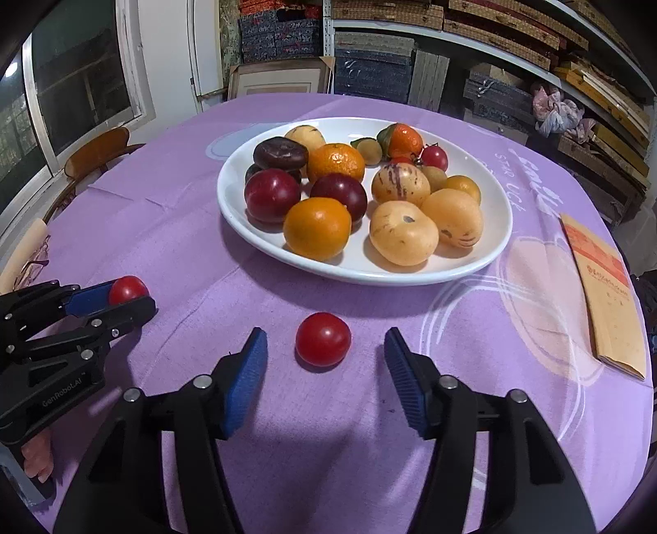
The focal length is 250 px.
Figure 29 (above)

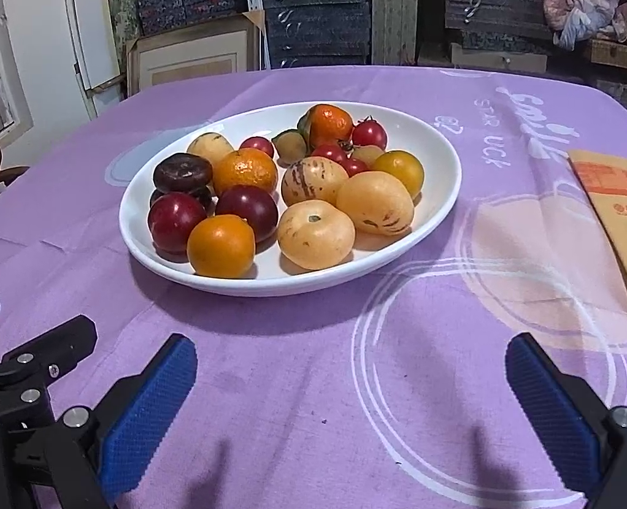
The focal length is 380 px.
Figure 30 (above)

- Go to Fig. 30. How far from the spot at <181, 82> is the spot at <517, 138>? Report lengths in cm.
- 65.0 cm
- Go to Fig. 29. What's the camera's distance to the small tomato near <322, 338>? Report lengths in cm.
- 11.6 cm
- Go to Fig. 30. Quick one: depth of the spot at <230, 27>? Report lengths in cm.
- 118.2 cm
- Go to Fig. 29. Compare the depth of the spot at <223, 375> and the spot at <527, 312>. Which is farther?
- the spot at <527, 312>
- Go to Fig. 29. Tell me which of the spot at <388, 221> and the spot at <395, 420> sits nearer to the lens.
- the spot at <395, 420>
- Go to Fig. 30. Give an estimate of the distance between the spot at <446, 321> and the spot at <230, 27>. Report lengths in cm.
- 137.3 cm
